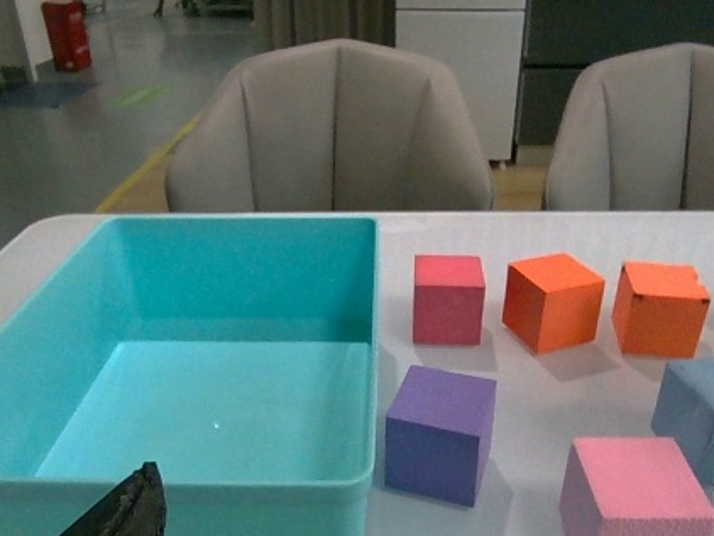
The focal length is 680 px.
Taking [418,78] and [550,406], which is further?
[418,78]

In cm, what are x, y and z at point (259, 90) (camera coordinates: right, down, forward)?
(-14.5, -26.4, 103.2)

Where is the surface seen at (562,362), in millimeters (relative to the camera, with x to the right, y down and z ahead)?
(174, 80, 564)

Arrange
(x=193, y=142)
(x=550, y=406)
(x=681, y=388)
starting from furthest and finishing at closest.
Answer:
(x=193, y=142) > (x=550, y=406) > (x=681, y=388)

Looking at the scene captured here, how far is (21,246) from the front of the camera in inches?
31.26

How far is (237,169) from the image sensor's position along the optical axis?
40.56 inches

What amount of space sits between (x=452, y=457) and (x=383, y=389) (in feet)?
0.46

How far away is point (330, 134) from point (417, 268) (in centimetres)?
51.9

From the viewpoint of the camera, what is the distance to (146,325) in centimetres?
61.8

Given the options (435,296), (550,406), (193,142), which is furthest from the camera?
(193,142)

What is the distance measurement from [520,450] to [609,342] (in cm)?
17.5

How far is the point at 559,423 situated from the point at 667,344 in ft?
0.45

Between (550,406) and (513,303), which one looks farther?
(513,303)

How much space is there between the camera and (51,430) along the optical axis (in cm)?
47.2

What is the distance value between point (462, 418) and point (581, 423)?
5.59 inches

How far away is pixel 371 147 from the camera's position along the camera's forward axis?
1033 mm

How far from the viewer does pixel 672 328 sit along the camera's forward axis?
0.55 m

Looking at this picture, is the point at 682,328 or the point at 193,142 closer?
the point at 682,328

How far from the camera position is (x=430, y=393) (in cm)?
41.9

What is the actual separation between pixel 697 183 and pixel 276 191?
2.146 feet

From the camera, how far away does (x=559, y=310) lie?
0.56 meters

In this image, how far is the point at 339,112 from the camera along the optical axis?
104.4cm

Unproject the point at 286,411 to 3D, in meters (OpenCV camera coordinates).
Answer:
(-0.054, 0.110, 0.512)
